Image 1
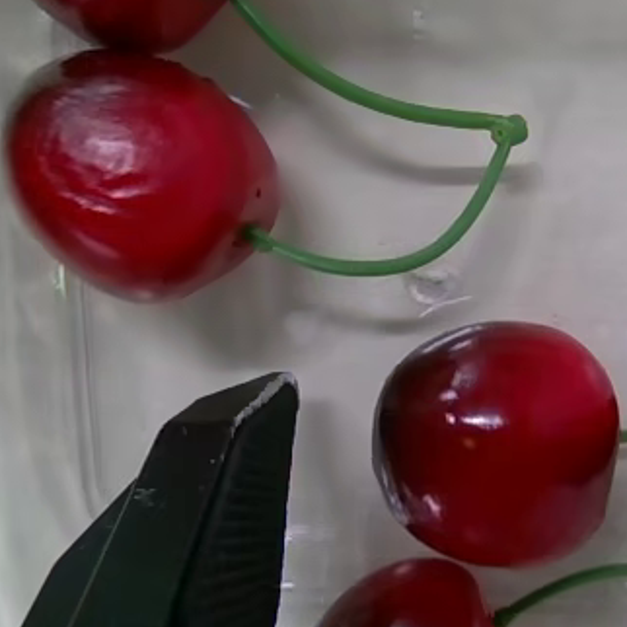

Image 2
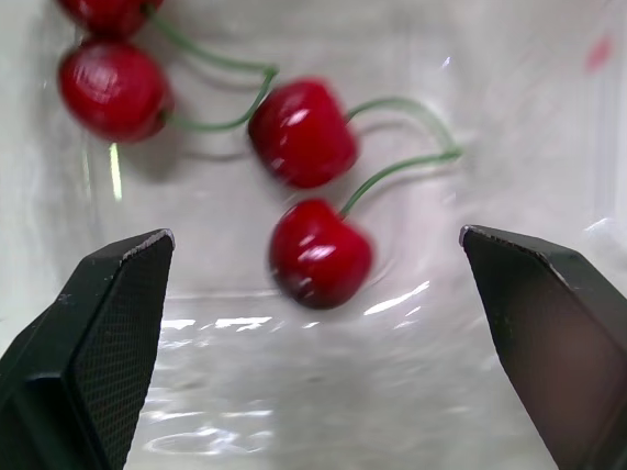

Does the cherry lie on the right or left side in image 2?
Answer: Left.
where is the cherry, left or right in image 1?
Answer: Left.
